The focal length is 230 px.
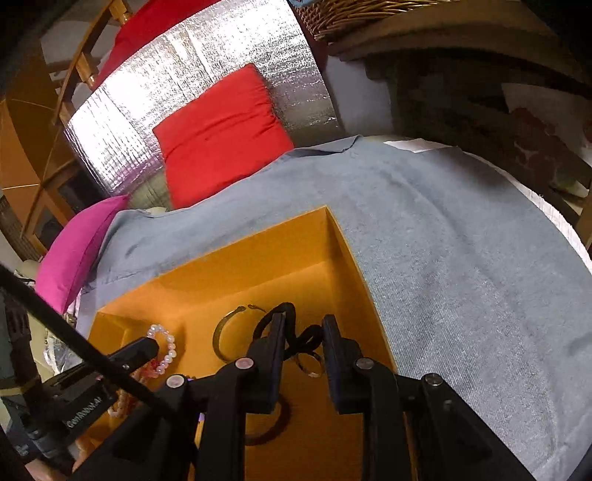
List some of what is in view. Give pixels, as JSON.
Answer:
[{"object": "black hair tie", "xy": [292, 333]}, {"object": "small ring", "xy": [311, 365]}]

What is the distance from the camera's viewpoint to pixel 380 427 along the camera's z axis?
0.048 m

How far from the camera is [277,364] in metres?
0.083

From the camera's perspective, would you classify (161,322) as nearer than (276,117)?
Yes

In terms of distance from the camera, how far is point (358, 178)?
0.299 meters

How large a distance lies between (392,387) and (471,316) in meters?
0.120

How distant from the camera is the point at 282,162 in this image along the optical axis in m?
0.477

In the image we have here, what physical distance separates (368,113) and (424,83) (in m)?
0.259

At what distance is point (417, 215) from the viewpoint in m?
0.210

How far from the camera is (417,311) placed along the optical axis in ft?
0.506

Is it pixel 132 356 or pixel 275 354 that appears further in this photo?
pixel 132 356

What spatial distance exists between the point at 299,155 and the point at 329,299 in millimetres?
383

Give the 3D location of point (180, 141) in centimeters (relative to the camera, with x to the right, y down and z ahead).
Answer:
(-37.8, -37.7, 57.7)

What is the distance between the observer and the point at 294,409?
0.136 meters

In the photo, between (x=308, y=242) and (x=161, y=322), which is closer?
(x=308, y=242)

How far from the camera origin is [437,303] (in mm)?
151

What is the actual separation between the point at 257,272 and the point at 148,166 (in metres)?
0.828

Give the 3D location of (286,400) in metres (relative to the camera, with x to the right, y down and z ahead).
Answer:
(-0.009, 0.101, 0.143)
